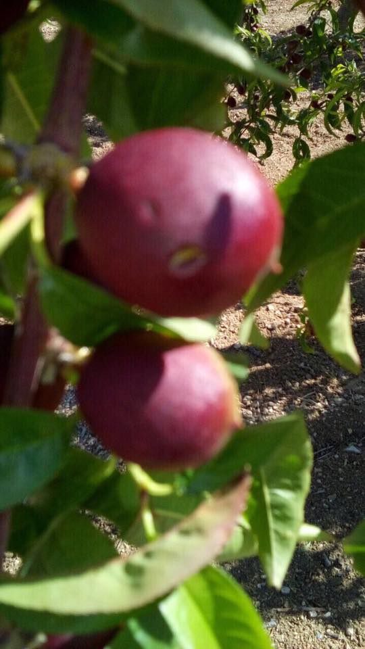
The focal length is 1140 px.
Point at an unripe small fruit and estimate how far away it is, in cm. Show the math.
Pixel: (178, 223)
Endpoints: (77, 201), (280, 245)
Size in pixels = sqrt((280 - 77)**2 + (245 - 201)**2) = 208 px
Physical size ~ 4.4 cm
Depth = focal length * physical size / size in pixels = 1140 * 4.4 / 208 = 24.1 cm
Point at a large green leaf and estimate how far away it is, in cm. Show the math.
Pixel: (103, 312)
Endpoints: (40, 296), (211, 337)
Size in pixels = sqrt((211 - 40)**2 + (337 - 296)**2) = 176 px
Physical size ~ 4.1 cm
Depth = focal length * physical size / size in pixels = 1140 * 4.1 / 176 = 26.6 cm
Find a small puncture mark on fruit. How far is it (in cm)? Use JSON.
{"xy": [187, 261], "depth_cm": 23.8}
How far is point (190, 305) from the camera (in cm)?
24.6
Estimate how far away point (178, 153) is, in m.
0.24
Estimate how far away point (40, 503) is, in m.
0.34
